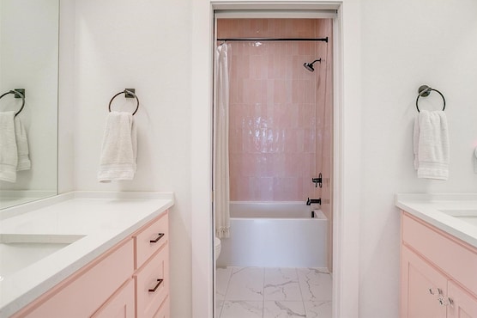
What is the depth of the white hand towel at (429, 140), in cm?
146.4
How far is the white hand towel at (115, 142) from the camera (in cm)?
143.8
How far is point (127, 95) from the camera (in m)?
1.55
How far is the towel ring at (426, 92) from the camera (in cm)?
155.8
